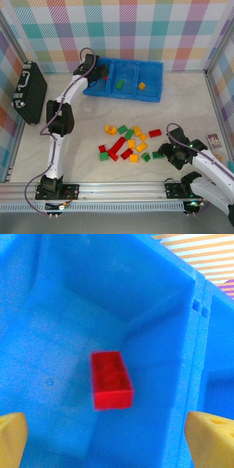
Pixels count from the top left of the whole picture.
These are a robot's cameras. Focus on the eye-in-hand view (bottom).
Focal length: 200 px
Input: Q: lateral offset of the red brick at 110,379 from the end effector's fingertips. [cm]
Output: 0.5 cm to the right
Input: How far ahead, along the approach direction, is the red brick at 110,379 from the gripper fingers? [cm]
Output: 6.7 cm
